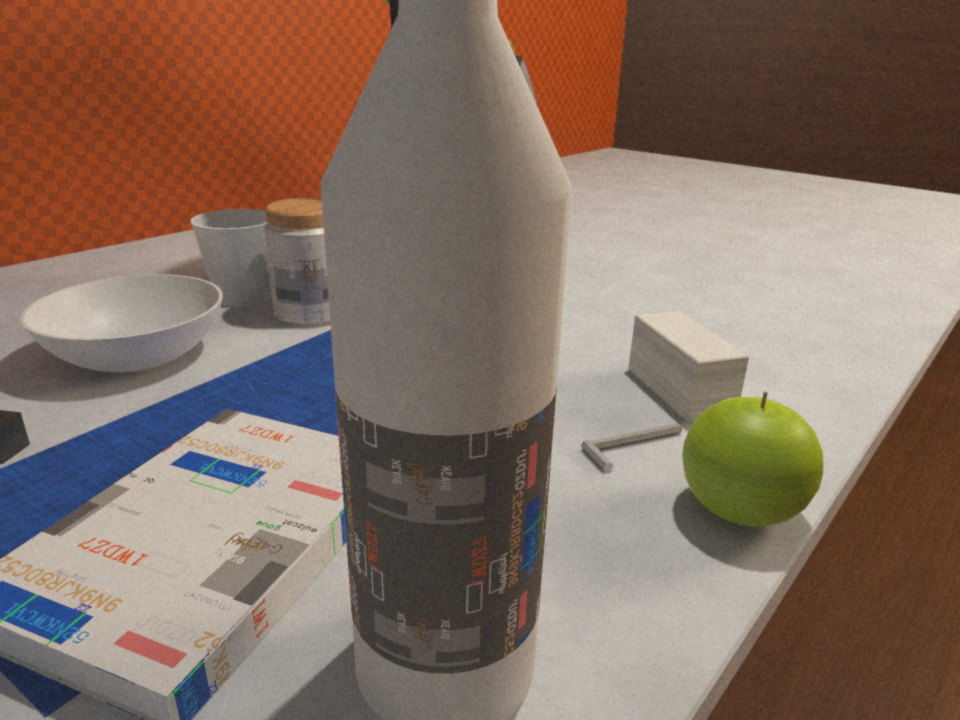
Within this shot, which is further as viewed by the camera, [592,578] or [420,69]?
[592,578]

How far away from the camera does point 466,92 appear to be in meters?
0.211

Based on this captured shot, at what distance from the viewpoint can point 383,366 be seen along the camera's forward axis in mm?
235

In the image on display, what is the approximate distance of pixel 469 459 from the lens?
24.7 centimetres

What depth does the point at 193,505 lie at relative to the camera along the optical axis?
0.413 m

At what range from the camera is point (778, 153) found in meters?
3.401

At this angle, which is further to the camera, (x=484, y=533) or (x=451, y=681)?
(x=451, y=681)

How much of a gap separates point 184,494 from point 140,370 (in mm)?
245

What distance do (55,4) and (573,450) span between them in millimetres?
816

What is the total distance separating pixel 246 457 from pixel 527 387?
0.911 feet

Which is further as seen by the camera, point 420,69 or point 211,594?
point 211,594

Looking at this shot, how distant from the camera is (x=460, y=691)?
0.972 feet

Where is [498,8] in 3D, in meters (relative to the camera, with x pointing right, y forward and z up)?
(0.037, 1.406, 0.704)

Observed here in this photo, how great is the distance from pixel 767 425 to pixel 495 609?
8.59 inches

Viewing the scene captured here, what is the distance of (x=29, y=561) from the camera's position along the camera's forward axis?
0.367m

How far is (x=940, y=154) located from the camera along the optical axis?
335.4 centimetres

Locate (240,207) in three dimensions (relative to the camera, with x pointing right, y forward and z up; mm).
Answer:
(-375, 1098, 238)

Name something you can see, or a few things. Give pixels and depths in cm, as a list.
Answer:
- block [685, 362]: 55.5 cm
- jar [297, 261]: 68.7 cm
